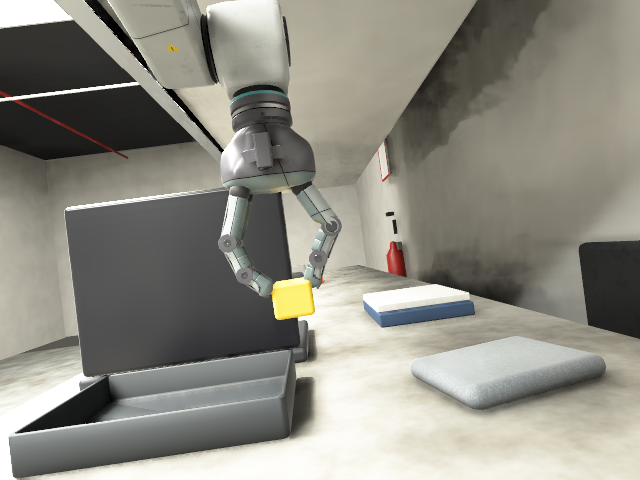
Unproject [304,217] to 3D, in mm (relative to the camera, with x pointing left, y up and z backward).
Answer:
(330, 479, -8310)

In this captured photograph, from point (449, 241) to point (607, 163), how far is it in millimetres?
1772

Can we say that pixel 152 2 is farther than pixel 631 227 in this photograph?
No

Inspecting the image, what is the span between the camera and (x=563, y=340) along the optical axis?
0.678 m

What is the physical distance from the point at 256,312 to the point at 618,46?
152.8 centimetres

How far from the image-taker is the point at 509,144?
211.5 cm

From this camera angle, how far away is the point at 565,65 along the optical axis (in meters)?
1.613

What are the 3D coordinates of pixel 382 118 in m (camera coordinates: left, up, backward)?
(-0.321, 0.624, -2.002)

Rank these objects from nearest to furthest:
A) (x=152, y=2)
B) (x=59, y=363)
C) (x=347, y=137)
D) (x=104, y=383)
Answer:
(x=152, y=2) → (x=104, y=383) → (x=347, y=137) → (x=59, y=363)

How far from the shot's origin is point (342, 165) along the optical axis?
118.82 inches

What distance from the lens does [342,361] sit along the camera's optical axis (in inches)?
28.74

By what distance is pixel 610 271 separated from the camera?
1436mm

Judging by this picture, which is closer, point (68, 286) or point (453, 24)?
point (453, 24)

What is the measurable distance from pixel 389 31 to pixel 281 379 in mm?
1049

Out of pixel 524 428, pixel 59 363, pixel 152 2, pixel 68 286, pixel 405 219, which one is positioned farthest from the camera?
pixel 68 286

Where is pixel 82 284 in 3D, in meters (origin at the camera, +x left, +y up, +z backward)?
(0.453, -0.085, -0.744)

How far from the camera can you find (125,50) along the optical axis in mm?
1024

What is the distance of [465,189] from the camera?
2.760 meters

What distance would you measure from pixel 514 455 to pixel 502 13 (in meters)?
2.280

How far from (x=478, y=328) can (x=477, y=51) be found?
6.807ft

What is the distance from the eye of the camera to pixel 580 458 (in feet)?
1.123

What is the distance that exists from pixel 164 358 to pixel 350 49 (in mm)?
1060

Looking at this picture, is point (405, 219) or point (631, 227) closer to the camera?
point (631, 227)
